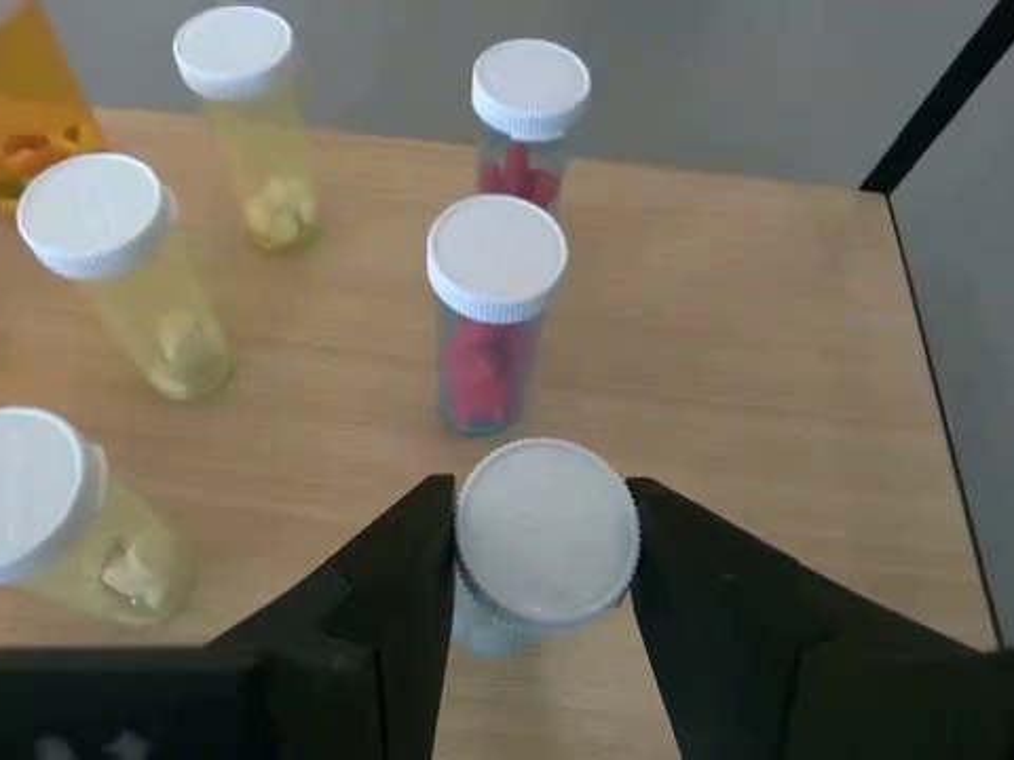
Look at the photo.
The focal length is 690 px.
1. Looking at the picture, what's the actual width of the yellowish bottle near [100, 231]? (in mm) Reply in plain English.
Measured across, the yellowish bottle near [100, 231] comes to 24 millimetres.
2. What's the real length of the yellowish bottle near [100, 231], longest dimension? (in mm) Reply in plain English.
In the real world, the longest dimension of the yellowish bottle near [100, 231] is about 62 millimetres.
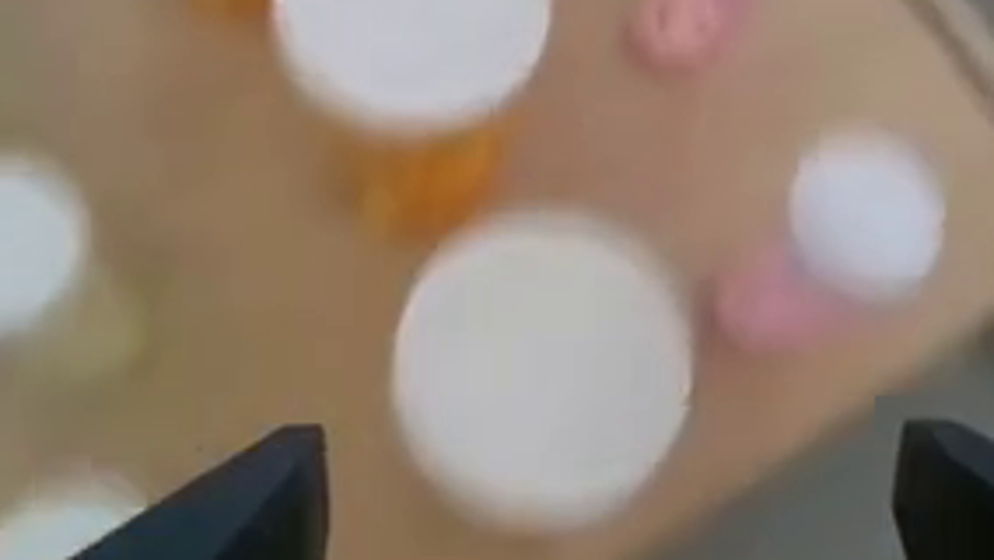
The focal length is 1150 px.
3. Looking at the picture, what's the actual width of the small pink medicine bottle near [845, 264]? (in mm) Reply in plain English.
Measured across, the small pink medicine bottle near [845, 264] comes to 23 millimetres.
